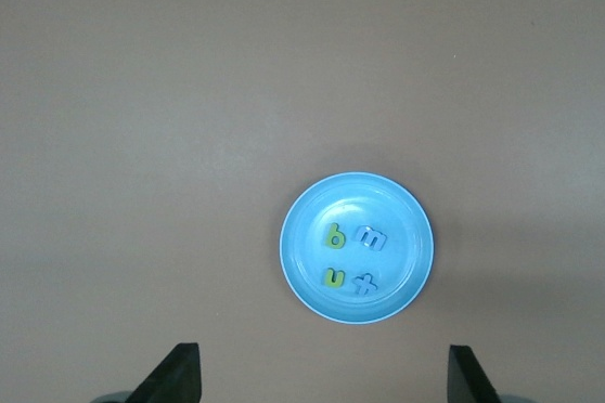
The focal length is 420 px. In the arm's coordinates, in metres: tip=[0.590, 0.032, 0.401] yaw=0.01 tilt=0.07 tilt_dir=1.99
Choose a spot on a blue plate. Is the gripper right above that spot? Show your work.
Blue plate: at (355, 238)
Where the gripper would land: (352, 249)
Gap right in the image ≈ 0.005 m
Gap up in the image ≈ 0.015 m
Image right, in the arm's axes = (cos(yaw), sin(yaw)) = (cos(0.01), sin(0.01)) = (1.000, 0.010)
Image up, in the arm's axes = (-sin(yaw), cos(yaw)) = (-0.010, 1.000)
Move = gap right × image right + gap up × image up = 0.005 × (1.000, 0.010) + 0.015 × (-0.010, 1.000) = (0.005, 0.015) m
Target = tip + move = (0.590, 0.032) + (0.005, 0.015) = (0.595, 0.047) m
Length of the move = √(0.005² + 0.015²) = 0.016 m
Lined up (within 0.02 m)? 0.016 < 0.02, so yes
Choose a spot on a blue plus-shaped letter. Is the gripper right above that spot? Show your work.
Blue plus-shaped letter: at (367, 286)
Where the gripper would land: (352, 249)
Gap right in the image ≈ 0.019 m
Gap up in the image ≈ -0.050 m
Image right, in the arm's axes = (cos(yaw), sin(yaw)) = (cos(0.01), sin(0.01)) = (1.000, 0.010)
Image up, in the arm's axes = (-sin(yaw), cos(yaw)) = (-0.010, 1.000)
Move = gap right × image right + gap up × image up = 0.019 × (1.000, 0.010) + (-0.050) × (-0.010, 1.000) = (0.019, -0.050) m
Target = tip + move = (0.590, 0.032) + (0.019, -0.050) = (0.609, -0.018) m
Length of the move = √(0.019² + (-0.050)²) = 0.053 m
Lined up (within 0.02 m)? 0.053 ≥ 0.02, so no
